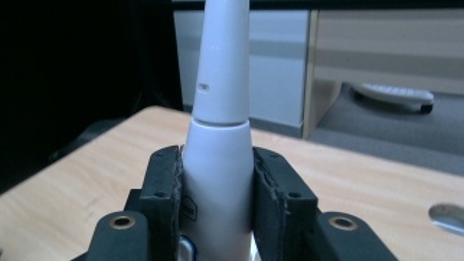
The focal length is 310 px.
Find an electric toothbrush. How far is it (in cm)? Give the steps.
Pixel: (216, 150)
Endpoints: (183, 151), (251, 154)
Span in pixels = √((251 - 183)² + (154 - 151)²) = 68 px
Physical span ≈ 2.0 cm
Depth = focal length · physical span / span in pixels = 310 · 2.0 / 68 = 9.1 cm
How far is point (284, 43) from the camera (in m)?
1.282
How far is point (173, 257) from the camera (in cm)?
7.8
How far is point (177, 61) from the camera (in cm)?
150.5
